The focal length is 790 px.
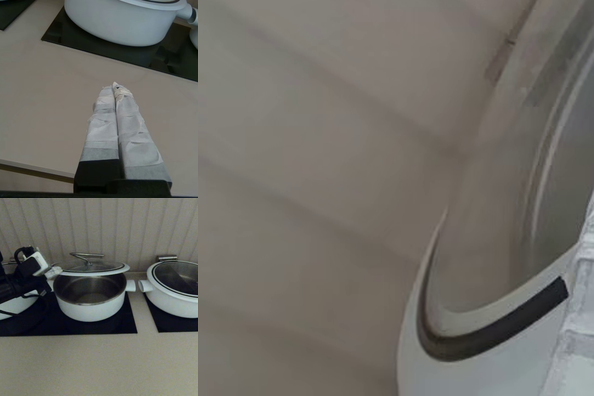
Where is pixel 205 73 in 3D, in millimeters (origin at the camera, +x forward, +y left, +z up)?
(460, 97, 66)

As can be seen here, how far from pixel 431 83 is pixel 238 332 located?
7.40 inches

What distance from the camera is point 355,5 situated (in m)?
0.469

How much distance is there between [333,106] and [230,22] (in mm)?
69

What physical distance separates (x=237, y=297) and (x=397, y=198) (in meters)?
0.109

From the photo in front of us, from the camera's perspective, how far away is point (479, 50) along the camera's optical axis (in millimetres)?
496

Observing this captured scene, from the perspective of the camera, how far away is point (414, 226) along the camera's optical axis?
51.6 centimetres

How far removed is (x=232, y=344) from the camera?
50.4cm

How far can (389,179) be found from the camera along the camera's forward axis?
0.501 m

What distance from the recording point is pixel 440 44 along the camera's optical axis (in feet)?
1.598

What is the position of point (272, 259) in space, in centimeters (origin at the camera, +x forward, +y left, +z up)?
(49.7, 6.9, -3.7)

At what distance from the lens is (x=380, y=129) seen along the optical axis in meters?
0.492

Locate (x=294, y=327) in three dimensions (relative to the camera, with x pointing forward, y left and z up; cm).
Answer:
(51.2, 5.9, -8.0)

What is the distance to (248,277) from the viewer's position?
1.626 feet

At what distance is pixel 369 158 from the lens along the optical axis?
1.624 feet
